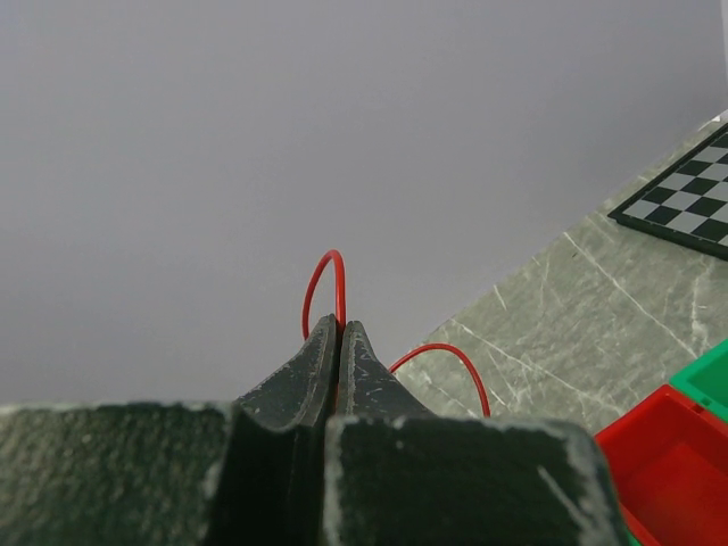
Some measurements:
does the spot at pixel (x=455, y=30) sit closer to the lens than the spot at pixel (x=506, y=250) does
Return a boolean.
True
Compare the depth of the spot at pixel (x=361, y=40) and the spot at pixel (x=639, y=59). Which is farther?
The spot at pixel (x=639, y=59).
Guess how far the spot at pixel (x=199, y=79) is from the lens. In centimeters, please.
49.4 cm.
